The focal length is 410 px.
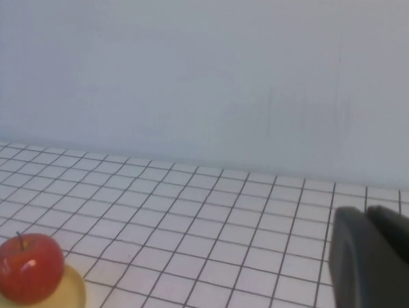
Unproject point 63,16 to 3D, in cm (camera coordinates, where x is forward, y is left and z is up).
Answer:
(74.6, 24.9, 24.1)

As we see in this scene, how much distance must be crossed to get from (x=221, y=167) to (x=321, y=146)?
0.19 metres

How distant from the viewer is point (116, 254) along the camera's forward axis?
1.954ft

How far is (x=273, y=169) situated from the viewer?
0.75m

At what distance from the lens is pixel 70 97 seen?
2.703 ft

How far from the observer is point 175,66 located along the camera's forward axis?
0.72 m

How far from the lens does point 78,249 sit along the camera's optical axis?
612 millimetres

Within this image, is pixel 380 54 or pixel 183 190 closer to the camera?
pixel 380 54

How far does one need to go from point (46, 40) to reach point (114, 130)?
204 mm

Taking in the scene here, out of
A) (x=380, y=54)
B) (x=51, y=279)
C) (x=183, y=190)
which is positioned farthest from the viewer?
(x=183, y=190)

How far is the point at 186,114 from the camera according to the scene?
2.485ft

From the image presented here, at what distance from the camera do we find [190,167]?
0.80 m

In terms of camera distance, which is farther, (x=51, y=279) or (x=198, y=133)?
(x=198, y=133)

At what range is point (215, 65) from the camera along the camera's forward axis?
2.282 feet

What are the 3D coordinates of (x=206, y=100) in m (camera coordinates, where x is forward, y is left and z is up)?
(0.732, -0.002, 0.095)

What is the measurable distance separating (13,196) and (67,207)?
0.12 meters

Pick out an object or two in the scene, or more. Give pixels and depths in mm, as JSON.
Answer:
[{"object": "pale wall", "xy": [208, 71], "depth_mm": 705}]

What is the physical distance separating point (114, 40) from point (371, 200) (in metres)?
0.51
